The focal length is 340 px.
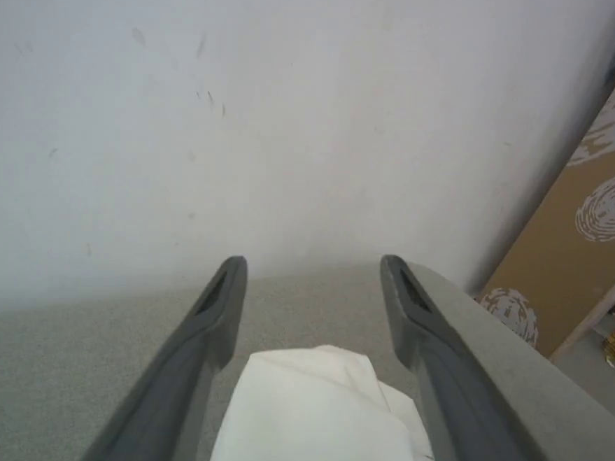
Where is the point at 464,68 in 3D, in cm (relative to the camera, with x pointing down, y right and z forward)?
(-27.7, 26.9, 56.9)

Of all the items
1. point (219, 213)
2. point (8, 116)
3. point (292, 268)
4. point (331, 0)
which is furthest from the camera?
point (292, 268)

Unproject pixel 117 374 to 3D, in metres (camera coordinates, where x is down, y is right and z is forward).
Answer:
(0.116, -0.153, 0.288)

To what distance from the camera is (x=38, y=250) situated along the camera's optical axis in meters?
0.41

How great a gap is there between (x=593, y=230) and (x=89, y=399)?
100.3 centimetres

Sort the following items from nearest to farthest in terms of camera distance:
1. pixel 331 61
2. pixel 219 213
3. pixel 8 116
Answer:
pixel 8 116 → pixel 331 61 → pixel 219 213

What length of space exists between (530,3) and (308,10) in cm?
43.9

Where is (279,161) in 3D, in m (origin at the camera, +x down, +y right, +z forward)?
(-0.099, -0.041, 0.499)

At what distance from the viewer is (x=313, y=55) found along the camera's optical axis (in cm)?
43.9

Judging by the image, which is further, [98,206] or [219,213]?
[219,213]

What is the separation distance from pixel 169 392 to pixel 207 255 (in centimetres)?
47.9

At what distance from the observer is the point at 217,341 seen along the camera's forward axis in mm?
83

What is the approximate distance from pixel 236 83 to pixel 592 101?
911mm

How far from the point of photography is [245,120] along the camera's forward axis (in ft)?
1.46

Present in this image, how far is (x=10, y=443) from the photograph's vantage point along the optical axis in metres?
0.23

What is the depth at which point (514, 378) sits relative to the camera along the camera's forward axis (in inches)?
16.42

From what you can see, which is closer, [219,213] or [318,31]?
[318,31]

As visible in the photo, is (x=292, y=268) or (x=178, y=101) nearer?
(x=178, y=101)

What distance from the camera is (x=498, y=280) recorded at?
991 millimetres

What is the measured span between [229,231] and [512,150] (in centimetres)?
65.4

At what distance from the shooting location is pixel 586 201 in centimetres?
79.4

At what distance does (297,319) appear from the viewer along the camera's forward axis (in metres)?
0.41

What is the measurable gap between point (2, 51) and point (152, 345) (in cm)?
29.6
